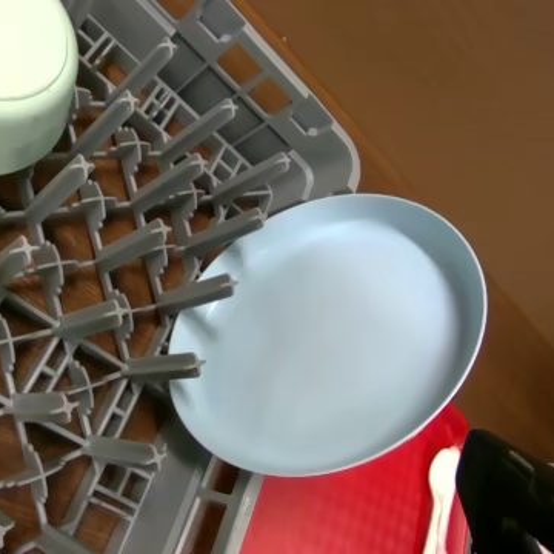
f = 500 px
1. Check whether the plate @ (336,347) lies right of the TCP. Write 1 for yes and 0 for no.
1
2. In the direction the gripper is pointing, how far off is the plate @ (336,347)? No need to be exact. Answer in a sentence.
The along-axis distance from the fingertips to the plate @ (336,347) works out to 165 mm.
